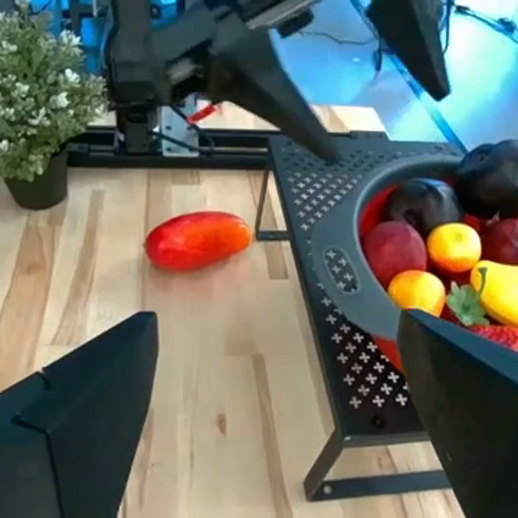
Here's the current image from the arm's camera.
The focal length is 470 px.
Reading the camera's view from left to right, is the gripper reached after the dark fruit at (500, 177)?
No.
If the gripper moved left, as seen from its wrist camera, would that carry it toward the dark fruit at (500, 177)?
No.
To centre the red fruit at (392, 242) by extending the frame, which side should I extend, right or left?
Right.
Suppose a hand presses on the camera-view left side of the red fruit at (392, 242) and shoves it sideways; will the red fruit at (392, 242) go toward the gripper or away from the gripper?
Away from the gripper.
